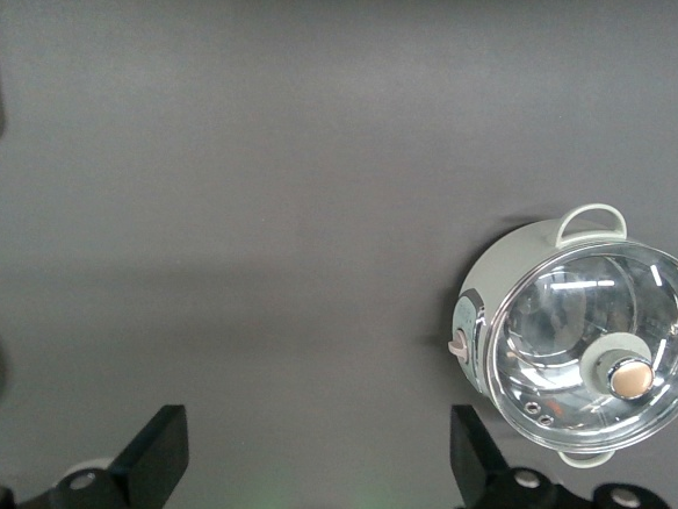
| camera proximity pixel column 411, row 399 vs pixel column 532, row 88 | pixel column 532, row 88 |
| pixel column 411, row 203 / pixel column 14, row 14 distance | 504 mm |
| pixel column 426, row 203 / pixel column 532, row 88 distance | 180 mm |
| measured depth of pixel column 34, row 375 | 615 mm |
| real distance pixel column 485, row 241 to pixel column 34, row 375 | 639 mm |
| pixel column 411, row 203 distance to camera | 559 mm |
